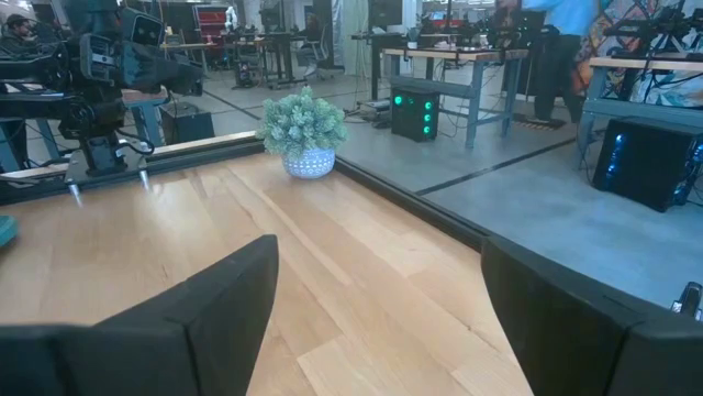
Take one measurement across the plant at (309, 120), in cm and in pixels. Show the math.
Physical span ≈ 15.1 cm
Endpoints: (256, 135), (342, 112)
Apparent span = sqrt((342 - 256)^2 + (135 - 112)^2) = 89 px
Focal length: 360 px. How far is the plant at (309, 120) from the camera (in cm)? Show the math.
Depth = focal length * physical span / apparent span = 360 * 15.1 / 89 = 61.1 cm
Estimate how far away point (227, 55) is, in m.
4.742
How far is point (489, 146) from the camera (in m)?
3.445
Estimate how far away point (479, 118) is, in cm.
364.8
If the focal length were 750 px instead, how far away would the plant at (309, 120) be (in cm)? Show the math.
Depth = focal length * physical span / apparent span = 750 * 15.1 / 89 = 127.2 cm
